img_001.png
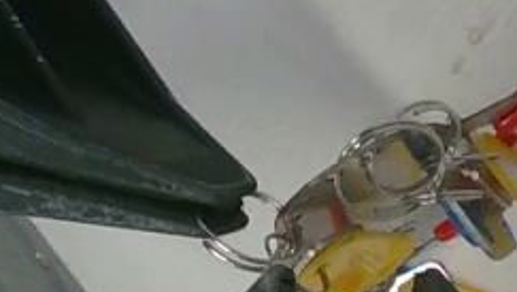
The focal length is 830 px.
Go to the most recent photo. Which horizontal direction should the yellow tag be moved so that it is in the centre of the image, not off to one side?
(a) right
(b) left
b
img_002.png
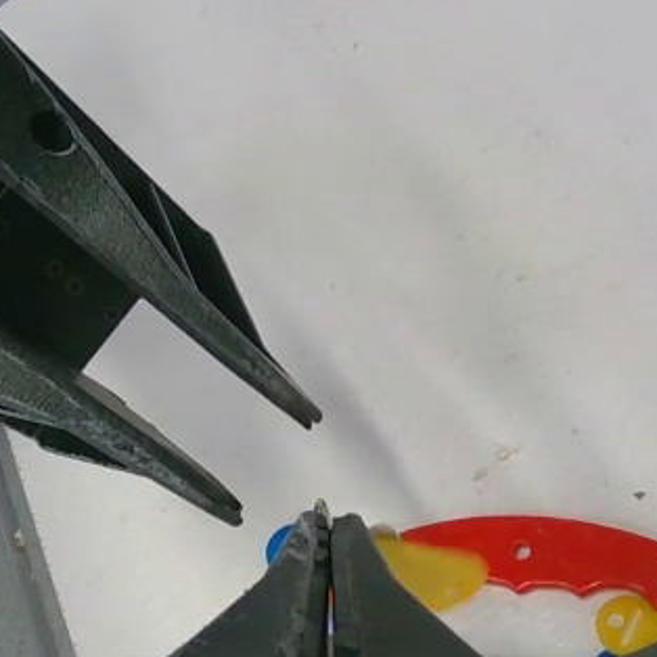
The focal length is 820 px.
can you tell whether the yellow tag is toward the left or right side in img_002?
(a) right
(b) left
a
